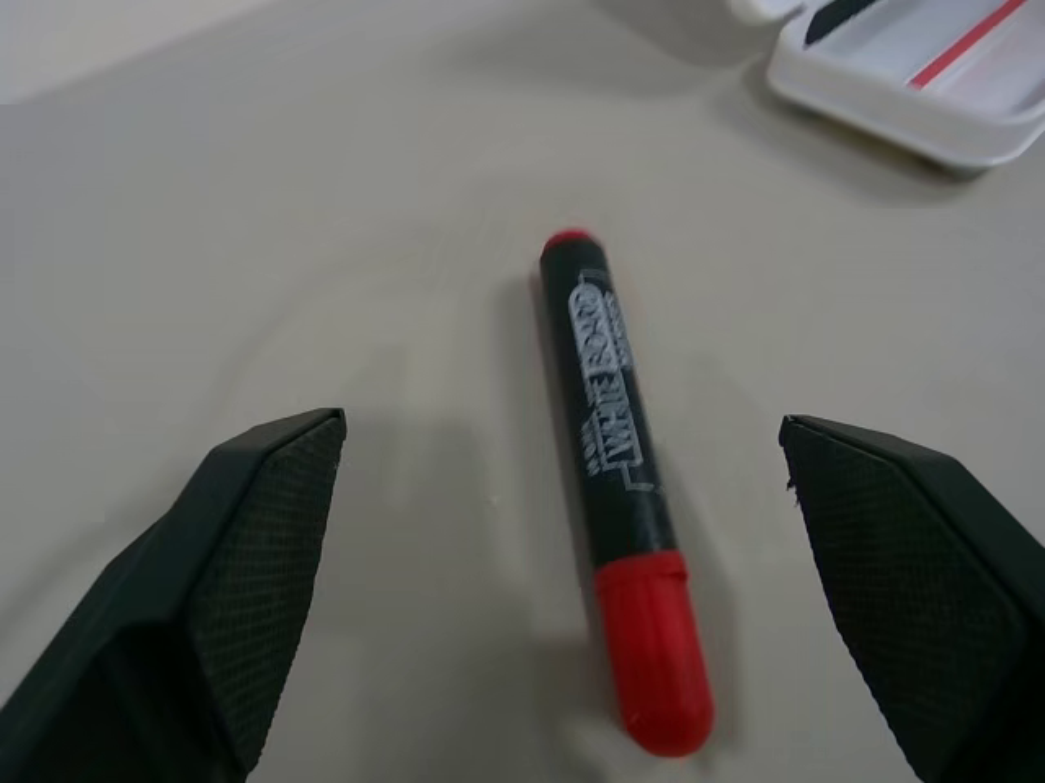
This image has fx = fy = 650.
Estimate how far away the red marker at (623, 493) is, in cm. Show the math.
Real size ≈ 1.6 cm
Endpoints: (583, 501), (662, 486)
Apparent size = √((662 - 583)² + (501 - 486)²) = 80 px
Depth = focal length × real size / apparent size = 650 × 1.6 / 80 = 13.0 cm
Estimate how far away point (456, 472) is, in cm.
14.8
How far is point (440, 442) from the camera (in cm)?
15.3
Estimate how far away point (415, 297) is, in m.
0.178
